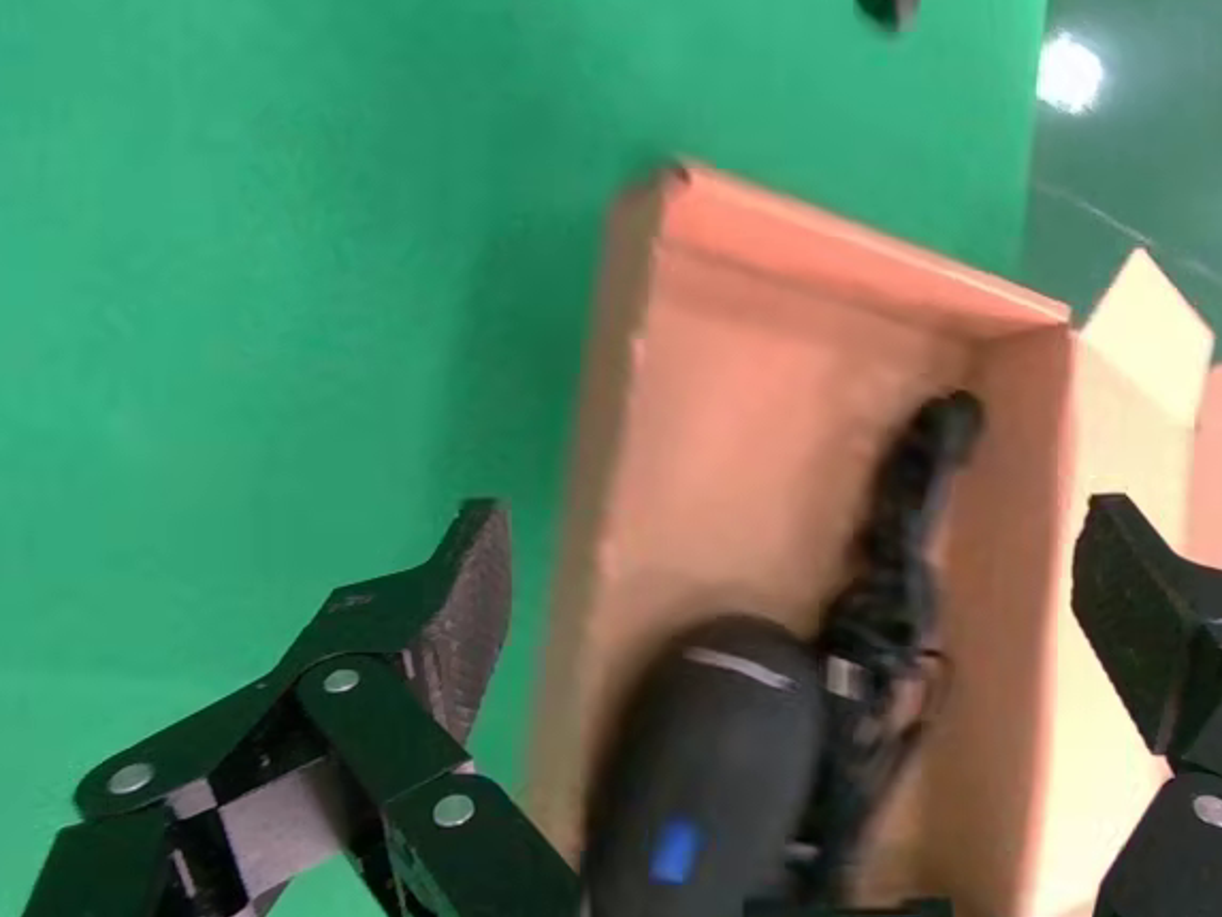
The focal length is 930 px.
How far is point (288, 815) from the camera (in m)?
0.098
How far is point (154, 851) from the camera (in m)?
0.081
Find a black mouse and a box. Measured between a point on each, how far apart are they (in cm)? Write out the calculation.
Black mouse: at (704, 779), depth ~ 28.5 cm
Box: at (788, 325), depth ~ 34.9 cm
Gap in the image plane ~ 15.3 cm
Depth gap = 34.9 - 28.5 = 6.4 cm
Straight-line distance = sqrt(gap in the image plane**2 + depth gap**2) = sqrt(15.3**2 + 6.4**2) = 16.6 cm
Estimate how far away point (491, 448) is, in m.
0.291
